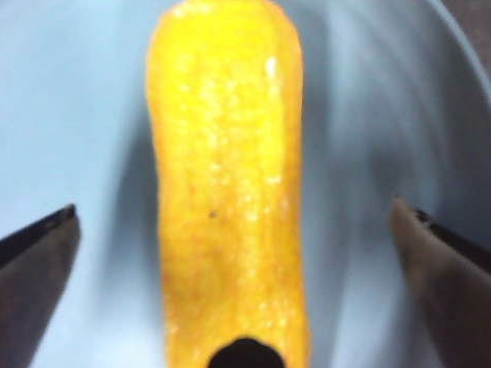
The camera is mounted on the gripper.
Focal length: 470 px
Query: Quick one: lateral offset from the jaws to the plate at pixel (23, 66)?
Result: 0.070 m to the left.
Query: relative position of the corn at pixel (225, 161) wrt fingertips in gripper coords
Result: 0.003 m to the left, 0.025 m up, 0.015 m back.
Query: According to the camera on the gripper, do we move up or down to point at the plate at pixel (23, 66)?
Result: Up.
